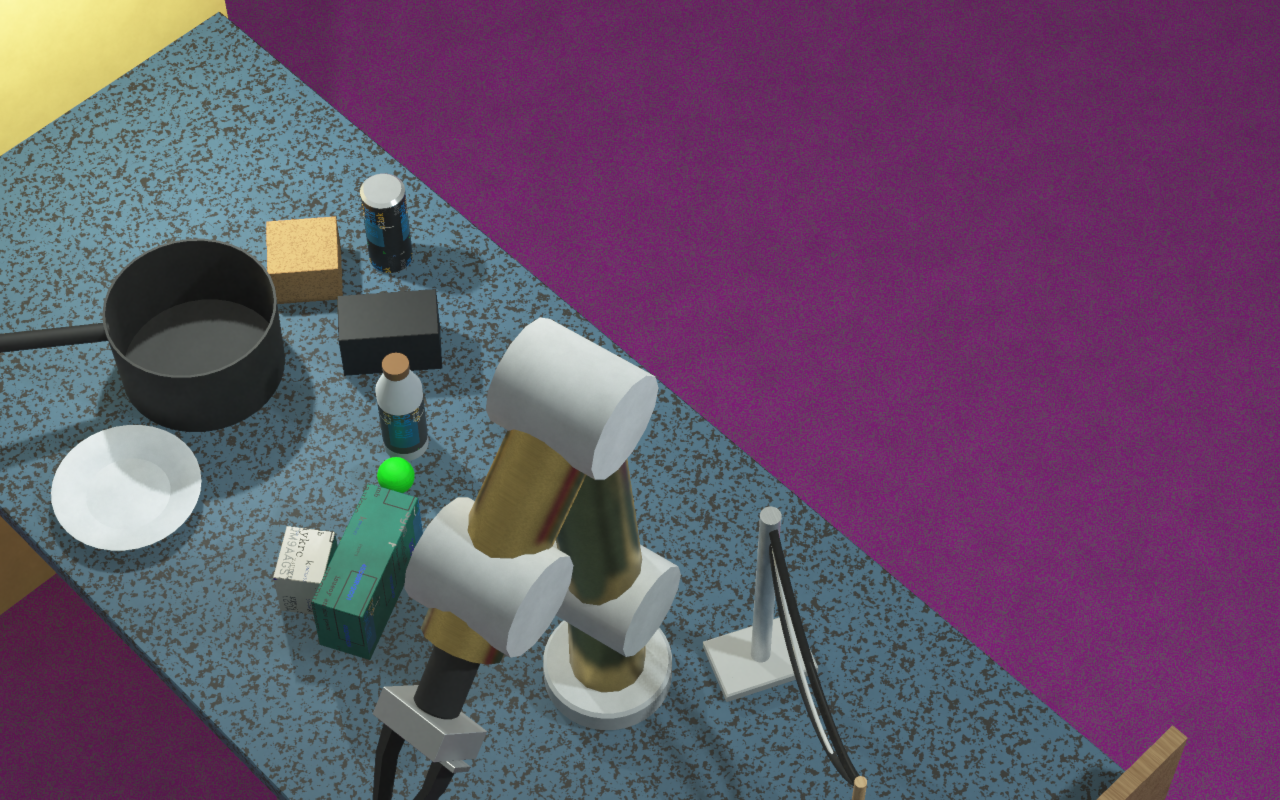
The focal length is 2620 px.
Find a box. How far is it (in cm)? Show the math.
Position in the image: (389, 330)
Edge pixels: (338, 336), (439, 328)
Span in the image = sqrt((439 - 338)^2 + (336 - 328)^2) = 101 px
Real span ≈ 11.8 cm
Distance from the camera = focal length * real span / span in the image = 2620 * 11.8 / 101 = 306.1 cm
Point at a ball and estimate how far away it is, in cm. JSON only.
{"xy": [396, 475], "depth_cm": 297.9}
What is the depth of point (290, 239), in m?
3.144
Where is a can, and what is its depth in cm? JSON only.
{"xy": [386, 223], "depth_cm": 310.7}
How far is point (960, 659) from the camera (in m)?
2.887
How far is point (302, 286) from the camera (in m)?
3.141
